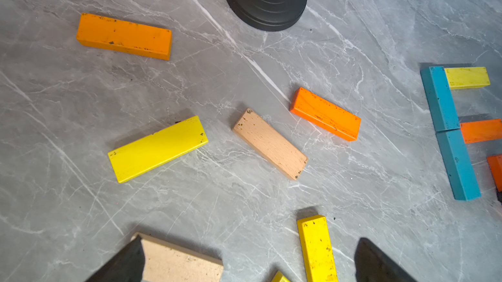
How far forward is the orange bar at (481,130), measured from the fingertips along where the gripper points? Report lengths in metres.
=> Around 0.223 m forward.
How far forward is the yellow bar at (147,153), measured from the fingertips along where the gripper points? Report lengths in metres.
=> Around 0.114 m forward.
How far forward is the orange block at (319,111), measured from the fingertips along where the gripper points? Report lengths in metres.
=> Around 0.181 m forward.
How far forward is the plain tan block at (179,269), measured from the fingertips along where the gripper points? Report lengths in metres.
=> Around 0.060 m forward.
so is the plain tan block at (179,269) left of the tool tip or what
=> Yes.
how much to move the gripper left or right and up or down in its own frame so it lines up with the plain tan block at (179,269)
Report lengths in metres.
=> The gripper should go 0.066 m left and 0.110 m down.
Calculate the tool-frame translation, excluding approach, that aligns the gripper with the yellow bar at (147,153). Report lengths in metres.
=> In the end effector's frame, pointing the fingers straight at the yellow bar at (147,153) calls for a shift of 0.101 m left and 0.027 m down.
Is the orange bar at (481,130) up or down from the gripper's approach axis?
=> To aim directly at the orange bar at (481,130), the end effector must shift, in its own frame, down.
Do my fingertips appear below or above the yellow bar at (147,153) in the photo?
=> In the photo, the fingertips are below the yellow bar at (147,153).
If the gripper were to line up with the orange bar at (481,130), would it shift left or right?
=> Pretty sure it's right.
